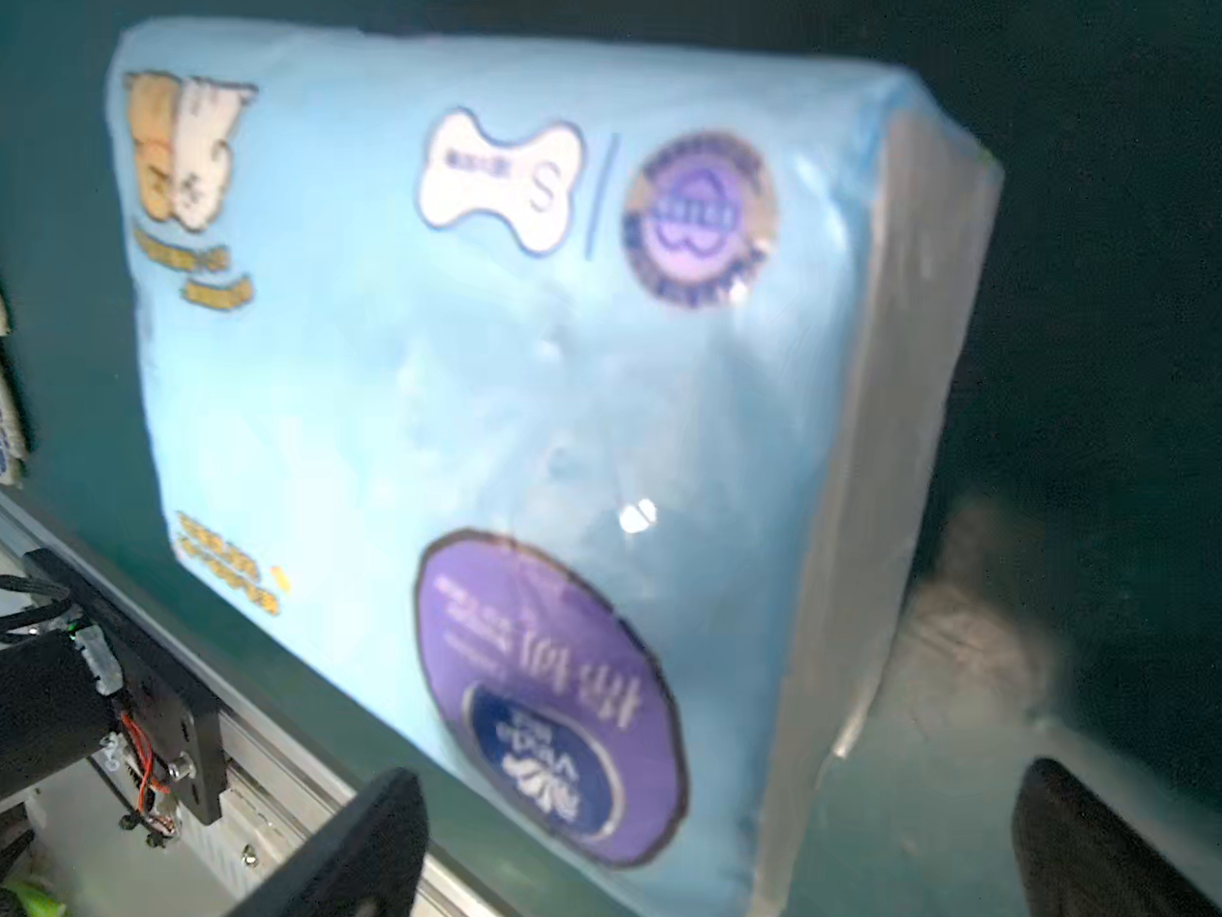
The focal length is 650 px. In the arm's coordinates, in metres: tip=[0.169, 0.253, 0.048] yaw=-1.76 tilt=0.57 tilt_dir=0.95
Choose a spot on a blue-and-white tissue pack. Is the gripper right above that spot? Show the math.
Blue-and-white tissue pack: at (553, 304)
Spot straight below the gripper: (709, 811)
Offset right in the picture ≈ -0.008 m
Offset up in the picture ≈ 0.068 m
Picture right, in the arm's axes = (cos(yaw), sin(yaw)) = (cos(-1.76), sin(-1.76)) = (-0.188, -0.982)
Picture up, in the arm's axes = (-sin(yaw), cos(yaw)) = (0.982, -0.188)
Move = offset right · picture right + offset up · picture up = -0.008 · (-0.188, -0.982) + 0.068 · (0.982, -0.188) = (0.068, -0.005) m
Target = tip + move = (0.169, 0.253) + (0.068, -0.005) = (0.237, 0.248) m
Length of the move = √(0.068² + (-0.005)²) = 0.068 m
Lined up (within 0.02 m)? 0.068 ≥ 0.02, so no
